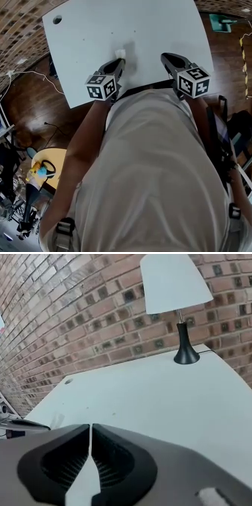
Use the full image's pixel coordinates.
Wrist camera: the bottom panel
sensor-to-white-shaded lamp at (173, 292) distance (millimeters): 246
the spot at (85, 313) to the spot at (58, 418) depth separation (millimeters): 121
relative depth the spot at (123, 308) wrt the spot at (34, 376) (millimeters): -333
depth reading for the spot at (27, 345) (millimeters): 610
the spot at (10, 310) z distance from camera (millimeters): 443
